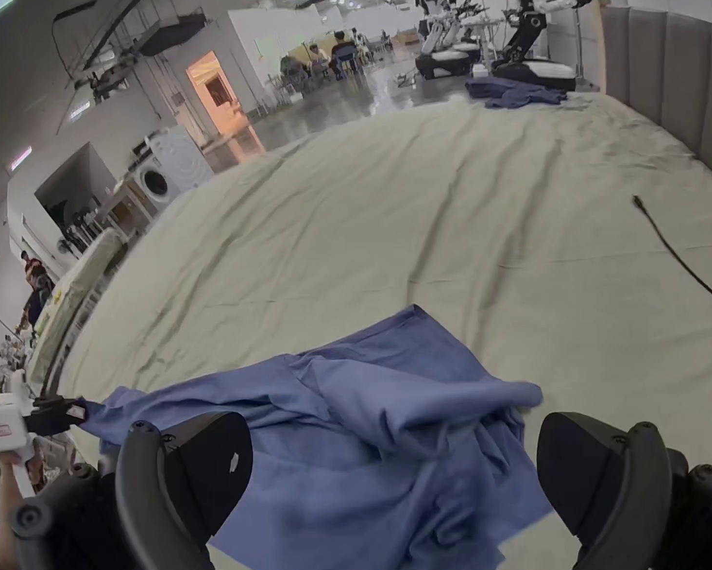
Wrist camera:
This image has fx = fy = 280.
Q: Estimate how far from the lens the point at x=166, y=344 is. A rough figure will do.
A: 43 cm
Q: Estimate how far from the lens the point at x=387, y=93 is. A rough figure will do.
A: 315 cm
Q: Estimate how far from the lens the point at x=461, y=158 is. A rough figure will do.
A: 47 cm
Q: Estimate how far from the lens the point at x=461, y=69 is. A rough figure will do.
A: 279 cm
